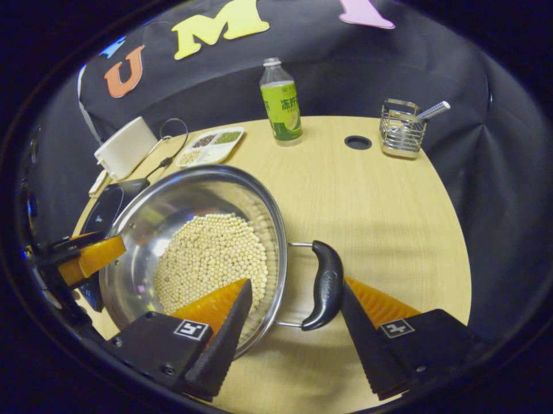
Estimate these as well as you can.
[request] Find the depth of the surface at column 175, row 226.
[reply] 26.2 centimeters
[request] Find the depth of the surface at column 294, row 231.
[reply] 23.4 centimeters
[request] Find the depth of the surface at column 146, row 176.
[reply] 41.2 centimeters
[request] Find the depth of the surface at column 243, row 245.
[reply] 22.3 centimeters
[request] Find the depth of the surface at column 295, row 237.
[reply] 22.7 centimeters
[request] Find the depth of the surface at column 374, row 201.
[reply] 23.5 centimeters
